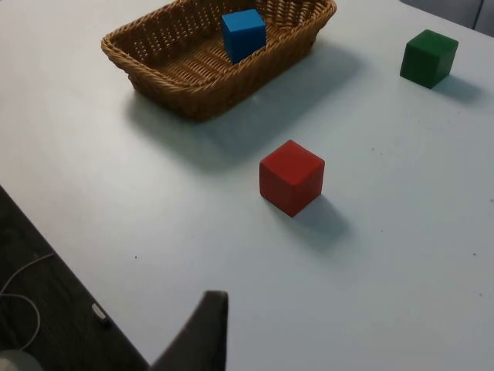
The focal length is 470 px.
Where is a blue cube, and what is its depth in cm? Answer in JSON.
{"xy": [244, 27], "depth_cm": 63.7}
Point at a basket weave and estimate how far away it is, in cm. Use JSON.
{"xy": [170, 52], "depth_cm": 69.5}
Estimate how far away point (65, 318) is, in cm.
131.6
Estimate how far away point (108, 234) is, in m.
0.494
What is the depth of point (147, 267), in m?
0.465
